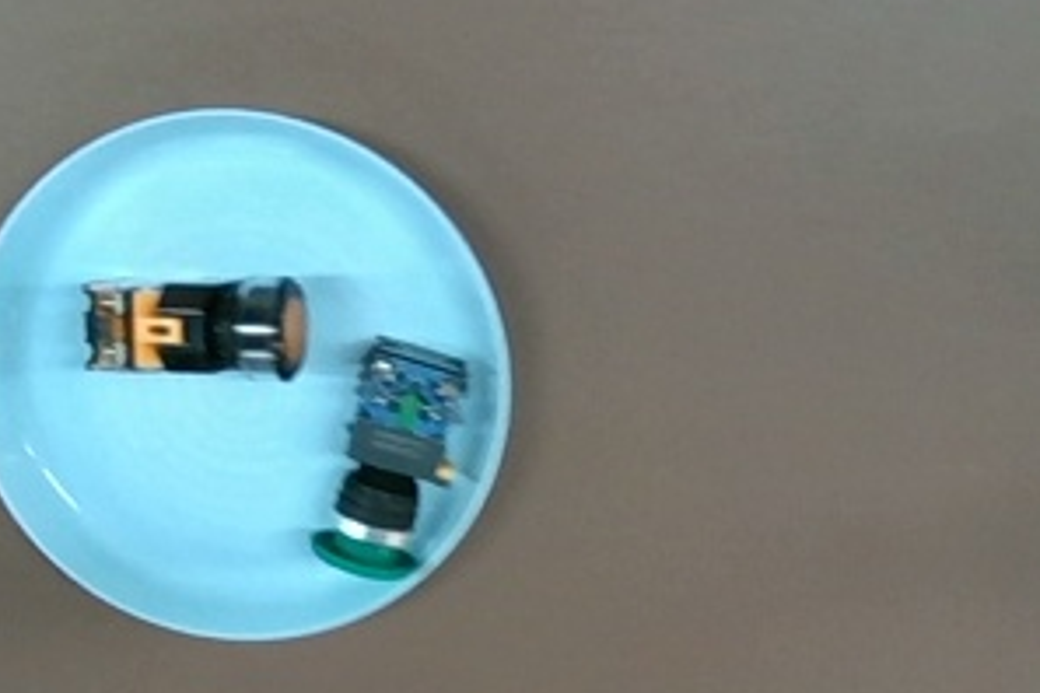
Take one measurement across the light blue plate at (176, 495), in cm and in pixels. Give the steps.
Physical span ≈ 18.3 cm
Edge pixels: (238, 113), (238, 638)
Span in the image = 638 − 113 = 525 px
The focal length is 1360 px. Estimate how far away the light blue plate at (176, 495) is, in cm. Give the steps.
Depth = focal length × physical span / span in the image = 1360 × 18.3 / 525 = 47.4 cm
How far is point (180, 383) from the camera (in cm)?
48.0
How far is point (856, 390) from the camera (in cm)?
48.3
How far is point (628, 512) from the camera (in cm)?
49.6
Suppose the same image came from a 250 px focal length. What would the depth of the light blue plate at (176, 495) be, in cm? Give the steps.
Depth = focal length × physical span / span in the image = 250 × 18.3 / 525 = 8.7 cm
